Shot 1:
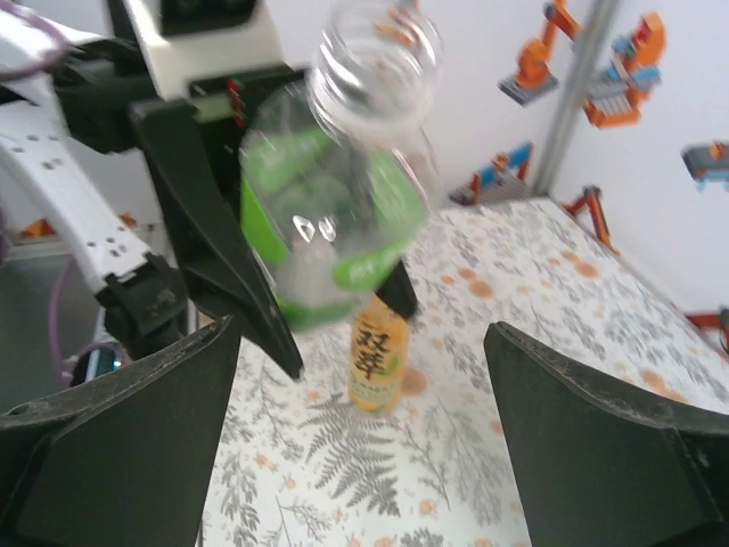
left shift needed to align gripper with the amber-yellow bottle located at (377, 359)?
no

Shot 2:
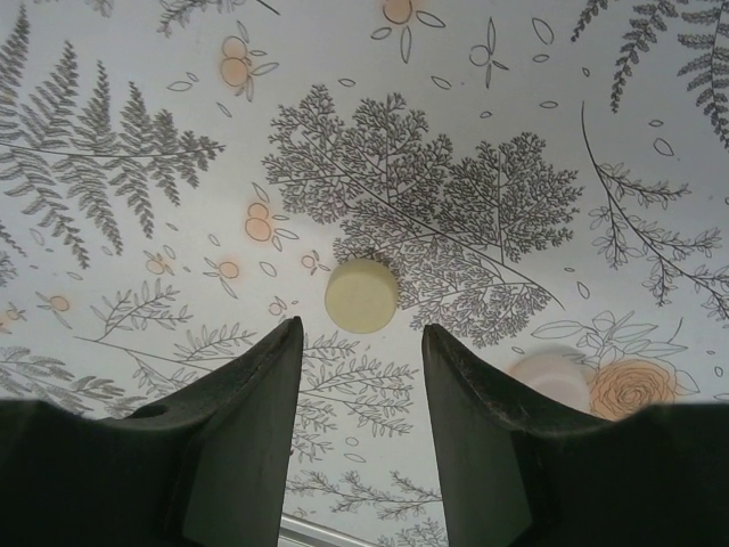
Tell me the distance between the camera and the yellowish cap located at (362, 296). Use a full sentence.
The yellowish cap located at (362, 296) has a depth from the camera of 17.9 centimeters.

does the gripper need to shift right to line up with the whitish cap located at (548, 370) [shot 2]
yes

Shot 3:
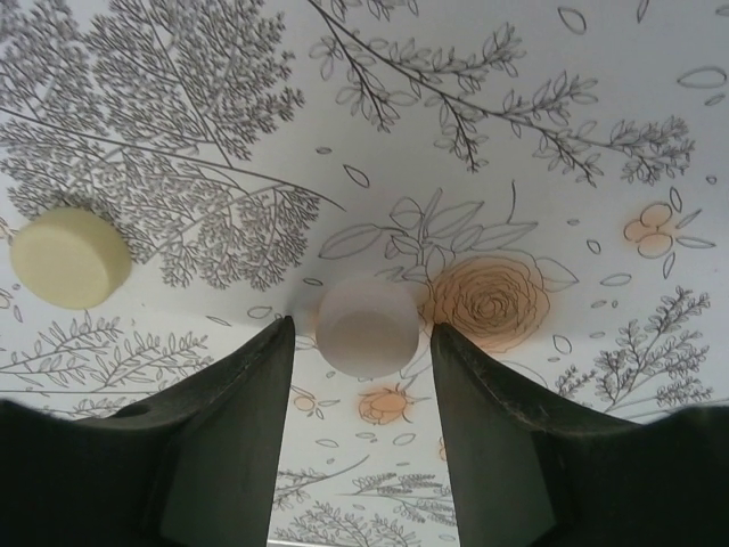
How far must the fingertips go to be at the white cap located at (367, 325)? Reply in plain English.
Distance from the fingertips to the white cap located at (367, 325): 1.5 centimeters.

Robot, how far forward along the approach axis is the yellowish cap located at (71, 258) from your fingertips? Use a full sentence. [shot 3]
The forward distance from the fingertips along the approach axis to the yellowish cap located at (71, 258) is 0.5 centimeters.

